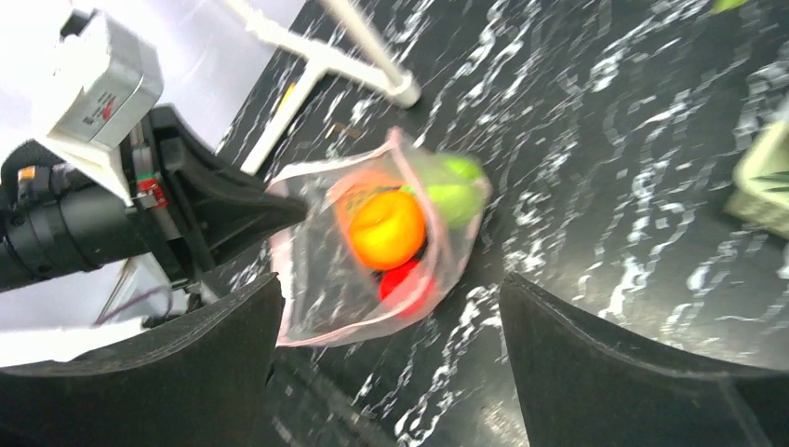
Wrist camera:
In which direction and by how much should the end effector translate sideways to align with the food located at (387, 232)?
Looks like 0.3 cm left.
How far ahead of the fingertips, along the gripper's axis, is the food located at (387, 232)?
That'd be 14.2 cm.
